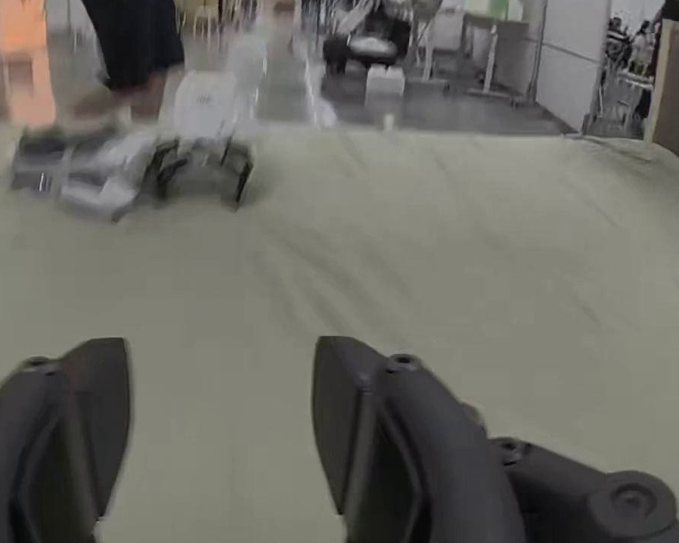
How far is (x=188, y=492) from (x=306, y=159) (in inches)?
26.01

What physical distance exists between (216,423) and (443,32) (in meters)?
5.068

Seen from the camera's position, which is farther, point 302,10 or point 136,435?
point 302,10

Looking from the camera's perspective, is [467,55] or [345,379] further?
[467,55]

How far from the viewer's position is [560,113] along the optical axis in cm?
287.6

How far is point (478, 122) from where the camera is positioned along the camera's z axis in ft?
9.836

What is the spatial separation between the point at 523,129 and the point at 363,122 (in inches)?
48.67

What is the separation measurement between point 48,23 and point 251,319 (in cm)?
710.8

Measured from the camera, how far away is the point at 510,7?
3.136 m

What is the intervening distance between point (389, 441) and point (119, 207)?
0.591 metres

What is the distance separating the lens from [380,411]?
3.39 inches

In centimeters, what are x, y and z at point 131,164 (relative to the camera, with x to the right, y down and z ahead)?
(-31.5, -15.7, 58.4)

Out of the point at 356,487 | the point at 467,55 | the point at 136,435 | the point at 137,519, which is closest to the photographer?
the point at 356,487

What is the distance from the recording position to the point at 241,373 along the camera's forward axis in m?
0.383

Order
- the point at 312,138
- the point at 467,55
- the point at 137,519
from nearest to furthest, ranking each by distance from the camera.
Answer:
the point at 137,519, the point at 312,138, the point at 467,55

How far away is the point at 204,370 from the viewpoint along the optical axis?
37.6 cm

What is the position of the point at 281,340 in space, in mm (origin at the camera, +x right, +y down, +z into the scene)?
(-54, 69, 425)

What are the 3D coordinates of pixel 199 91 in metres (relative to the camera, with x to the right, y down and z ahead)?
(-0.214, -0.281, 0.603)

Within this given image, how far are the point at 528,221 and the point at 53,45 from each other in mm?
6432

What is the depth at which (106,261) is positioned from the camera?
0.471 metres

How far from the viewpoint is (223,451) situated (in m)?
0.316

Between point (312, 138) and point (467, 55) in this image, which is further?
point (467, 55)

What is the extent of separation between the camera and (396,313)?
48.3 cm
